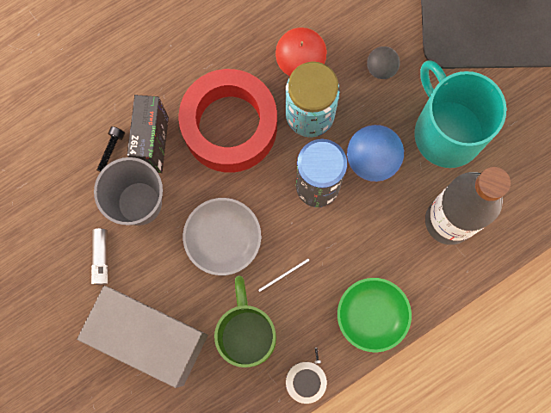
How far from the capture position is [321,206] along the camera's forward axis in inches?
42.01

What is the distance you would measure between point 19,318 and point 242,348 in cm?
26.7

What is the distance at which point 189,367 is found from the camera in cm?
101.7

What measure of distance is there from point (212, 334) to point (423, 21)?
1.522 ft

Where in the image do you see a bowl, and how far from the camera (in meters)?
(374,315), 1.053 meters

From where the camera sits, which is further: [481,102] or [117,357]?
[481,102]

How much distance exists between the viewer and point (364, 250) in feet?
3.511

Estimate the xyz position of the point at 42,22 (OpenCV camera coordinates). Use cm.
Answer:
(-29.3, -23.1, 112.3)

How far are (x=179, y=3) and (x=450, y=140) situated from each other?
392mm

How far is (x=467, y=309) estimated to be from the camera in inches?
66.99

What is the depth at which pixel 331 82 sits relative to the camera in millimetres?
981

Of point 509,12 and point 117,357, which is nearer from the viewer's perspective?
point 117,357

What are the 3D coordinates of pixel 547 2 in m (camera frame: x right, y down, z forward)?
(0.339, -0.254, 1.111)

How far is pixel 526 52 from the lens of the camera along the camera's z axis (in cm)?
110.0

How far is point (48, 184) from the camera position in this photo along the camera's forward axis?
3.568 feet

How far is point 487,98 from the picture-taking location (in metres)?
1.025

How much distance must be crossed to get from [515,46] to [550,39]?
0.148ft
